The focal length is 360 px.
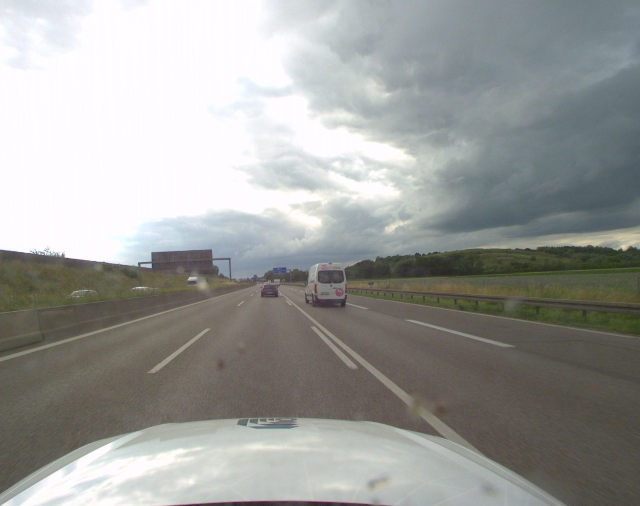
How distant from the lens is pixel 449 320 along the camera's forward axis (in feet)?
45.8

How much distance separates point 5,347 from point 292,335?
7257 mm

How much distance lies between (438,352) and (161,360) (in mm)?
5643

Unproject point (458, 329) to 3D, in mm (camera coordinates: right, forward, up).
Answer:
(3952, 11483, -2284)

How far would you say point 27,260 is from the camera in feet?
169

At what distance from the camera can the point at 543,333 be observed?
35.6ft

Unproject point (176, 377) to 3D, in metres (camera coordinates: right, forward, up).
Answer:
(-2.37, 5.54, -2.00)

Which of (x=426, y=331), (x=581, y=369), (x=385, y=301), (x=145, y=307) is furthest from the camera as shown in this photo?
(x=385, y=301)

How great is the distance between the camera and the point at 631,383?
19.0 ft

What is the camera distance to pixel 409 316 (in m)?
15.5

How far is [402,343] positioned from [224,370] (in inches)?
184

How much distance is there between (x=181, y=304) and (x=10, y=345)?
691 inches

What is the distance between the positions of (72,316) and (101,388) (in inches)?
300

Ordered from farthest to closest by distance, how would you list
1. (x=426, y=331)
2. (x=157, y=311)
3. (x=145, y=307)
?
(x=157, y=311) → (x=145, y=307) → (x=426, y=331)

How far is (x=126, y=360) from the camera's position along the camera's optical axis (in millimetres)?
6710

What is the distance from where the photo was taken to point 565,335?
34.2 feet

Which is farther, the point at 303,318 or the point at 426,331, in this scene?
the point at 303,318

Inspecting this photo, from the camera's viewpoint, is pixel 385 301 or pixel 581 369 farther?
pixel 385 301

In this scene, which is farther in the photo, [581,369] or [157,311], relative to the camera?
[157,311]

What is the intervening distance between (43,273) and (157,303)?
46.3 m

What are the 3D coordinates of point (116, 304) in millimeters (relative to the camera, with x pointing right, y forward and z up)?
(-8686, 14193, -2107)

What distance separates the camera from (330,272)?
21.0m

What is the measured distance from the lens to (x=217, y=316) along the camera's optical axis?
1617cm
